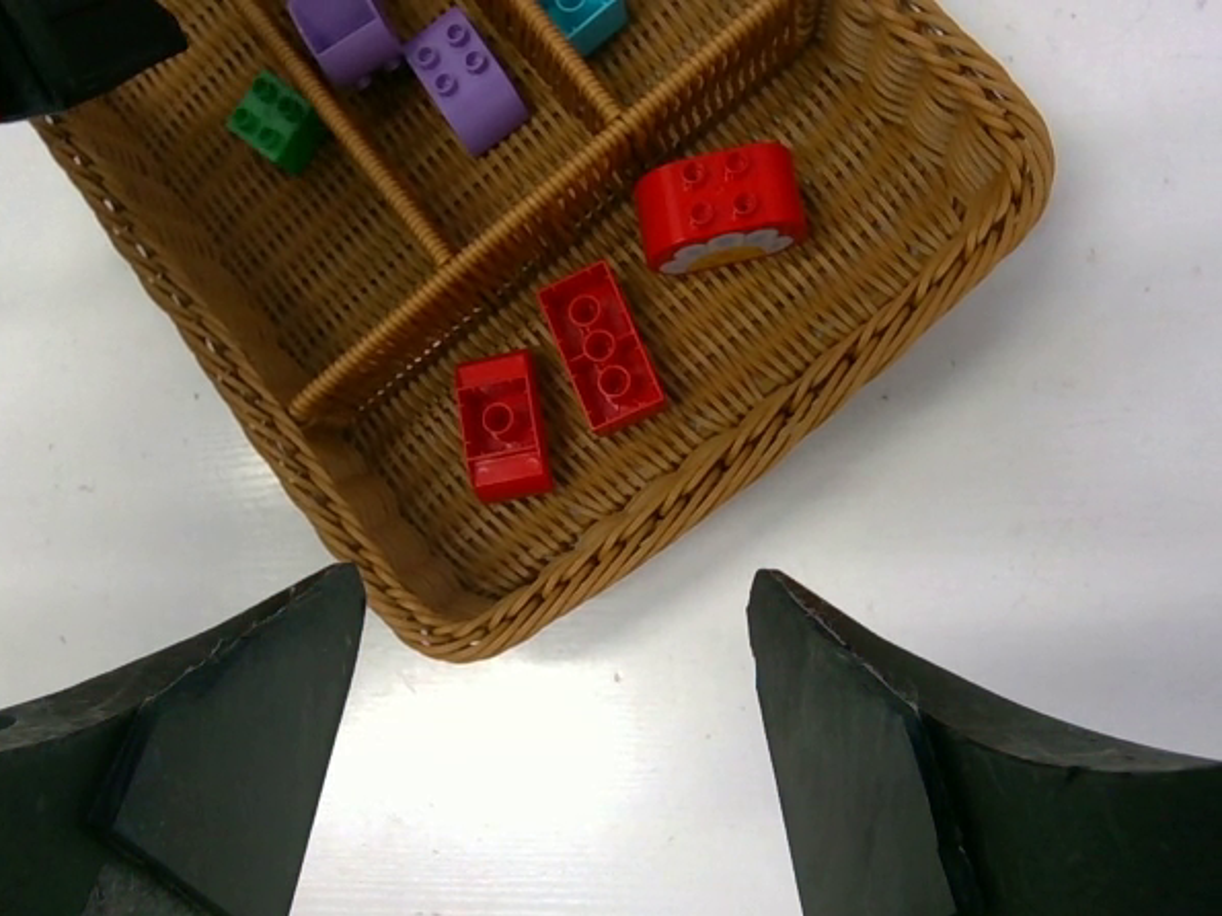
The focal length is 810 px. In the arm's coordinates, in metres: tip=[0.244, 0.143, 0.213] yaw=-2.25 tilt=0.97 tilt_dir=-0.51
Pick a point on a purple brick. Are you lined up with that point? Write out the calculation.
Purple brick: at (448, 56)
Going straight down, the gripper lands at: (684, 565)
Gap right in the image ≈ -0.095 m
Gap up in the image ≈ 0.218 m
Image right, in the arm's axes = (cos(yaw), sin(yaw)) = (cos(-2.25), sin(-2.25)) = (-0.628, -0.778)
Image up, in the arm's axes = (-sin(yaw), cos(yaw)) = (0.778, -0.628)
Move = gap right * image right + gap up * image up = -0.095 * (-0.628, -0.778) + 0.218 * (0.778, -0.628) = (0.229, -0.063) m
New position = tip + move = (0.244, 0.143) + (0.229, -0.063) = (0.473, 0.080) m
Length of the move = sqrt(0.229^2 + (-0.063)^2) = 0.238 m
Lined up (within 0.02 m)? 0.238 >= 0.02, so no
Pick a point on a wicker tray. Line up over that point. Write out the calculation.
Wicker tray: at (329, 292)
Going straight down, the gripper lands at: (684, 565)
Gap right in the image ≈ -0.160 m
Gap up in the image ≈ 0.125 m
Image right, in the arm's axes = (cos(yaw), sin(yaw)) = (cos(-2.25), sin(-2.25)) = (-0.628, -0.778)
Image up, in the arm's axes = (-sin(yaw), cos(yaw)) = (0.778, -0.628)
Move = gap right * image right + gap up * image up = -0.160 * (-0.628, -0.778) + 0.125 * (0.778, -0.628) = (0.198, 0.046) m
New position = tip + move = (0.244, 0.143) + (0.198, 0.046) = (0.442, 0.189) m
Length of the move = sqrt(0.198^2 + 0.046^2) = 0.203 m
Lined up to begin with (within 0.02 m)? 0.203 >= 0.02, so no
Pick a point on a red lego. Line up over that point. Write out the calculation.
Red lego: at (726, 206)
Going straight down, the gripper lands at: (684, 565)
Gap right in the image ≈ 0.023 m
Gap up in the image ≈ 0.136 m
Image right, in the arm's axes = (cos(yaw), sin(yaw)) = (cos(-2.25), sin(-2.25)) = (-0.628, -0.778)
Image up, in the arm's axes = (-sin(yaw), cos(yaw)) = (0.778, -0.628)
Move = gap right * image right + gap up * image up = 0.023 * (-0.628, -0.778) + 0.136 * (0.778, -0.628) = (0.091, -0.103) m
New position = tip + move = (0.244, 0.143) + (0.091, -0.103) = (0.335, 0.040) m
Length of the move = sqrt(0.091^2 + (-0.103)^2) = 0.137 m
Lined up to begin with (within 0.02 m)? 0.137 >= 0.02, so no
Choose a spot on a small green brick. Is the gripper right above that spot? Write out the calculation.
Small green brick: at (274, 118)
Going straight down, the gripper lands at: (684, 565)
Gap right in the image ≈ -0.175 m
Gap up in the image ≈ 0.198 m
Image right, in the arm's axes = (cos(yaw), sin(yaw)) = (cos(-2.25), sin(-2.25)) = (-0.628, -0.778)
Image up, in the arm's axes = (-sin(yaw), cos(yaw)) = (0.778, -0.628)
Move = gap right * image right + gap up * image up = -0.175 * (-0.628, -0.778) + 0.198 * (0.778, -0.628) = (0.264, 0.012) m
New position = tip + move = (0.244, 0.143) + (0.264, 0.012) = (0.508, 0.155) m
Length of the move = sqrt(0.264^2 + 0.012^2) = 0.264 m
Lined up (within 0.02 m)? 0.264 >= 0.02, so no
